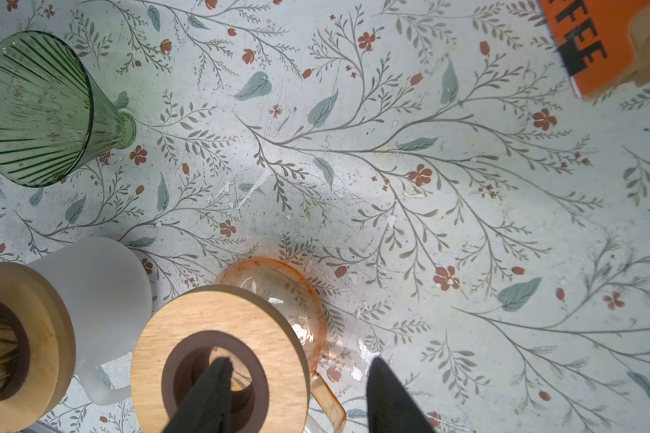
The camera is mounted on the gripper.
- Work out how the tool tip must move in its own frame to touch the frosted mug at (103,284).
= 5.7 inches left, then 2.6 inches down, then 4.5 inches forward
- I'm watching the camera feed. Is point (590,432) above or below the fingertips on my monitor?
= below
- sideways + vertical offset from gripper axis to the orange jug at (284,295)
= 0.4 inches left, then 3.3 inches down
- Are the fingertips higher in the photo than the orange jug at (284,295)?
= no
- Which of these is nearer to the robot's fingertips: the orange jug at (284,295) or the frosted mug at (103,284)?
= orange jug
